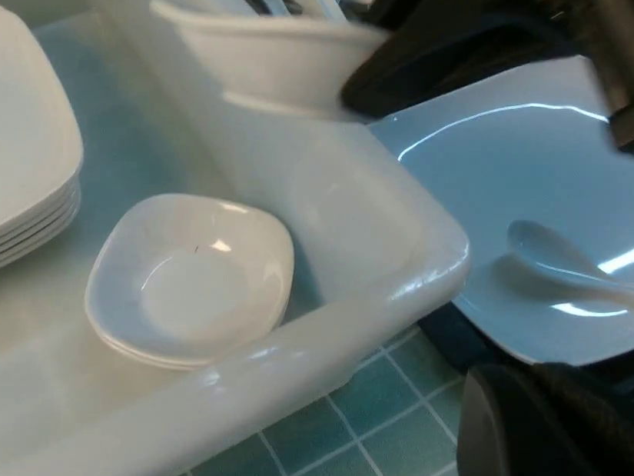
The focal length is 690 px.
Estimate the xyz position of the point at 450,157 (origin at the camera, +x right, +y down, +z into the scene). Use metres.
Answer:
(0.101, -0.062, 0.544)

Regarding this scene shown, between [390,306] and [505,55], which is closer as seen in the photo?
[505,55]

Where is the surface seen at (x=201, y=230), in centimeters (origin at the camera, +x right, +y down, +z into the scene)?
(-7.9, -0.5, 46.9)

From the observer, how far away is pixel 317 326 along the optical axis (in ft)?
0.974

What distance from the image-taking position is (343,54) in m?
0.229

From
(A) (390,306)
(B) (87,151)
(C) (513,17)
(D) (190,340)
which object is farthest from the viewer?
(B) (87,151)

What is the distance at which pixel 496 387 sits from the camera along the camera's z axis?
109 mm

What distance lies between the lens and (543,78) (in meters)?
0.583

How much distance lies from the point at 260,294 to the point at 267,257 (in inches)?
0.98

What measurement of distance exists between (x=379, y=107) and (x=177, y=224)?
0.842ft

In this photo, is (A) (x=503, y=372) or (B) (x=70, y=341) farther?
(B) (x=70, y=341)

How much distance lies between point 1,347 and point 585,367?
1.203ft

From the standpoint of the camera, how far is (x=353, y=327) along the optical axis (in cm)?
29.9

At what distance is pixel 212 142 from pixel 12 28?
0.172 m

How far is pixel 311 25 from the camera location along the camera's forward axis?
222mm

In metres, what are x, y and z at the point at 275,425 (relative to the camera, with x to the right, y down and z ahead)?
(-0.025, 0.114, 0.422)

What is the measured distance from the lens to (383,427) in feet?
1.394

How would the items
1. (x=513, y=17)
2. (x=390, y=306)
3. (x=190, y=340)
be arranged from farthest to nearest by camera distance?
(x=190, y=340), (x=390, y=306), (x=513, y=17)

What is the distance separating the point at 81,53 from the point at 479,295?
0.412 m

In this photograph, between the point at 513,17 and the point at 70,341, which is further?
the point at 70,341

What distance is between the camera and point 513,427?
10.0cm

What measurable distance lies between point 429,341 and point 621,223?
172 millimetres

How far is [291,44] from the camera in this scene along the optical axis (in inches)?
8.93
